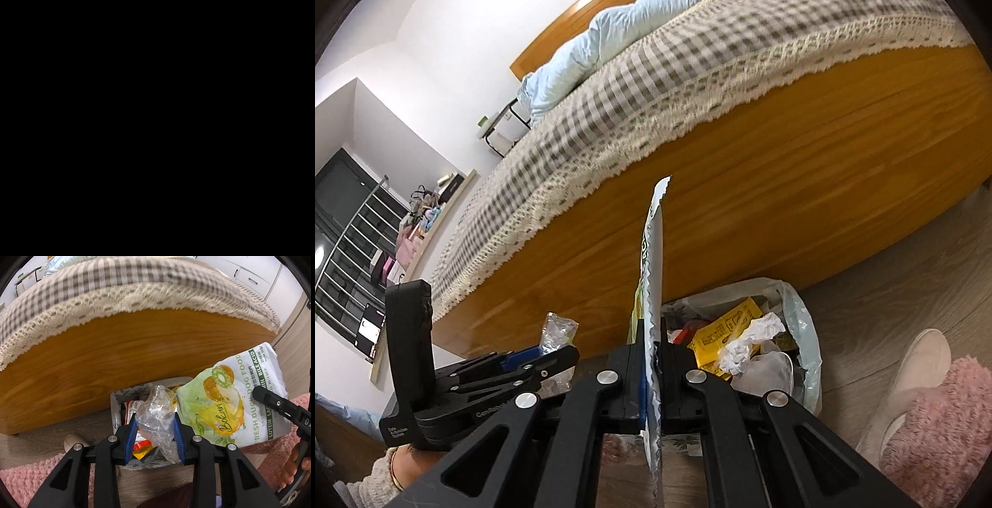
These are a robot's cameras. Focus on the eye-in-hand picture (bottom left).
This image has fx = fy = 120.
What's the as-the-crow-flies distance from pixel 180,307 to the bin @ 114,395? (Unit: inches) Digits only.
10.4
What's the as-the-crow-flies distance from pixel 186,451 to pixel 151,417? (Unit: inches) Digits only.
1.7
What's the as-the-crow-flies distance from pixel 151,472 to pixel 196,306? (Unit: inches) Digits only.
20.1
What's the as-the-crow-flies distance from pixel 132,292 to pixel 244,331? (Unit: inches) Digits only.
12.7
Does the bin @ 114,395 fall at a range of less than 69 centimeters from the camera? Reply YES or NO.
YES
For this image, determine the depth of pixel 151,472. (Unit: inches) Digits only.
14.7
